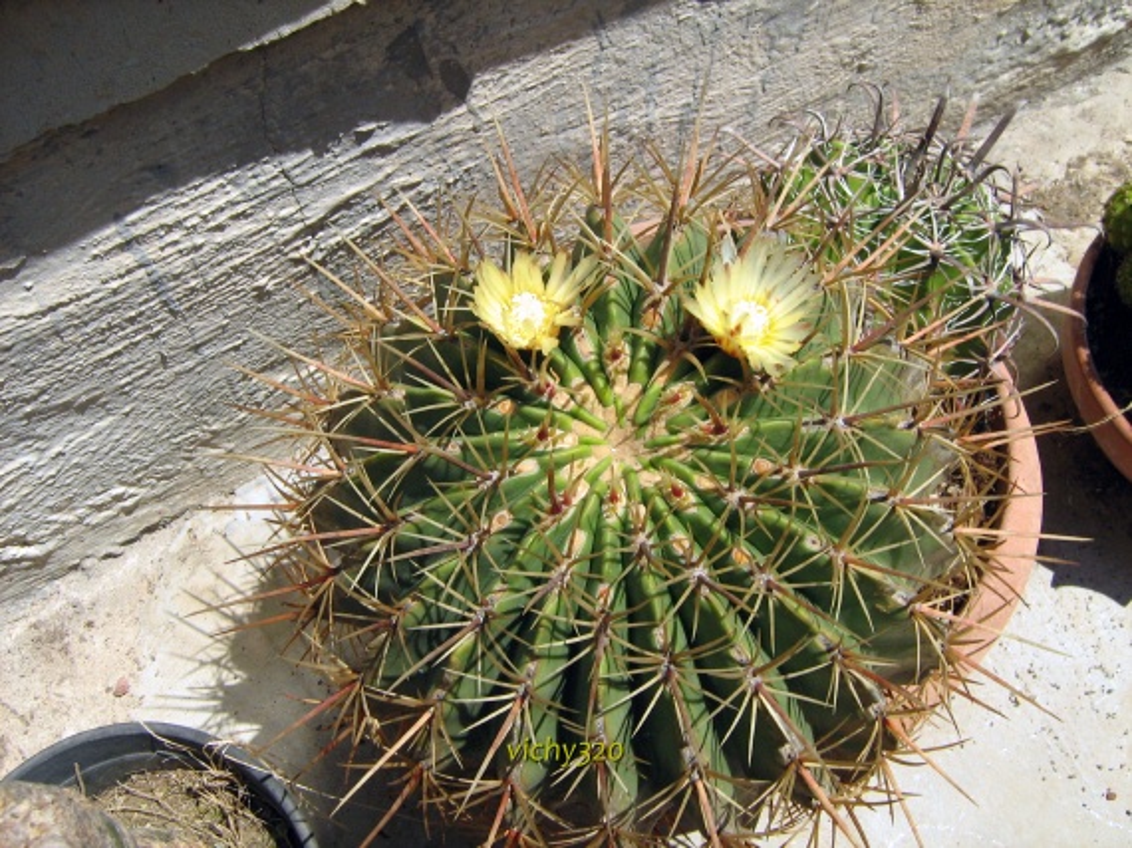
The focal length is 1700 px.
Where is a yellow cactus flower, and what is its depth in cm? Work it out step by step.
Location: (757, 304)
Edges: (749, 245), (773, 376)
Apparent size = √((773 − 749)² + (376 − 245)²) = 133 px
True size ≈ 5.6 cm
Depth = focal length × true size ÷ apparent size = 1700 × 5.6 ÷ 133 = 71.6 cm
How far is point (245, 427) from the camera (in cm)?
100.9
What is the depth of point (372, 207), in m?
0.925
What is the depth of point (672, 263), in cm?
74.9
